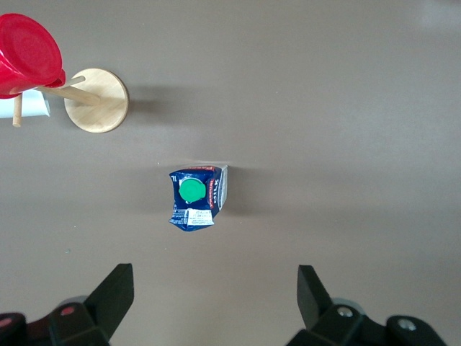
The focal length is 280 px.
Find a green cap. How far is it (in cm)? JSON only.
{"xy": [192, 190], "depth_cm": 33.3}
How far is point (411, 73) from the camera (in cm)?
53.7
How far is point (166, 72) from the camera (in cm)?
54.4
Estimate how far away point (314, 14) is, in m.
0.527
